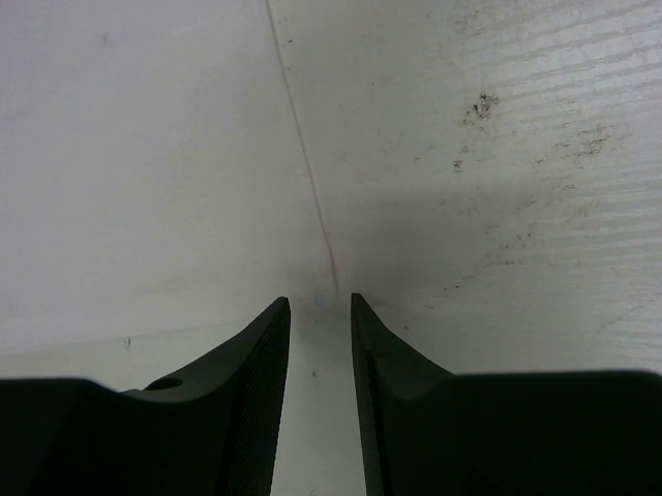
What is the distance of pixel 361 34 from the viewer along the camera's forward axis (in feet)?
0.435

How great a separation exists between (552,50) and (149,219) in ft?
0.556

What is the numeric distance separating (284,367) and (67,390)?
0.105 m

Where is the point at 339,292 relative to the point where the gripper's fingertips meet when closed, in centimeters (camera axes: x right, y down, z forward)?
(0.8, -0.4, 0.6)

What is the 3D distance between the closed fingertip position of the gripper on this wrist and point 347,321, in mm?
15

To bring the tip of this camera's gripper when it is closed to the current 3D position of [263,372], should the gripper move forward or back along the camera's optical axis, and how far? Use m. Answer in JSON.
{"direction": "back", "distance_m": 0.054}

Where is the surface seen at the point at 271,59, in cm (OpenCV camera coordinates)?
(-2.2, -7.0, 14.7)

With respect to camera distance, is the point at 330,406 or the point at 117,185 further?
the point at 117,185

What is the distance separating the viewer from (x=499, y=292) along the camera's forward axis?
0.132 metres

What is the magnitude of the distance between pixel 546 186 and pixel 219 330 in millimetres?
142

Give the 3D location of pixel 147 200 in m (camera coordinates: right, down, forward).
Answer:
(-0.085, -0.023, 0.185)

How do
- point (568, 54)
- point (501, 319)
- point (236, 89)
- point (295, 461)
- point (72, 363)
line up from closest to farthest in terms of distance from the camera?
point (568, 54)
point (501, 319)
point (236, 89)
point (295, 461)
point (72, 363)

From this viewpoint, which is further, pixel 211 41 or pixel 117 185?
pixel 117 185

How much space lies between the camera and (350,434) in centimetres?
16.6

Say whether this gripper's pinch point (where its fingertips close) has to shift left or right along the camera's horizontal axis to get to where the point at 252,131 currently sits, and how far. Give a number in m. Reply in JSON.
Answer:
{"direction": "left", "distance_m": 0.026}

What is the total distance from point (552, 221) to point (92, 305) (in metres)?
0.220

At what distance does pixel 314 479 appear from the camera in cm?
17.8

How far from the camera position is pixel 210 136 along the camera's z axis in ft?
0.540

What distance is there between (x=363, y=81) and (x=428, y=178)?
1.55 inches

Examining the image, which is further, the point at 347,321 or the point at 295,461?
the point at 295,461

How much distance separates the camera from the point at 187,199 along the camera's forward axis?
17.5 centimetres

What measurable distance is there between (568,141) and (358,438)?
0.432 feet

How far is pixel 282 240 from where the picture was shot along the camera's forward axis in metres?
0.160

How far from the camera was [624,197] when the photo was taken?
0.113m

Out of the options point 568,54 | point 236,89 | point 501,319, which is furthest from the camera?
point 236,89

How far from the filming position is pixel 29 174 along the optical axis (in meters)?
0.216

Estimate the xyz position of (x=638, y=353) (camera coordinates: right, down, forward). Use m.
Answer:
(0.091, 0.030, 0.119)
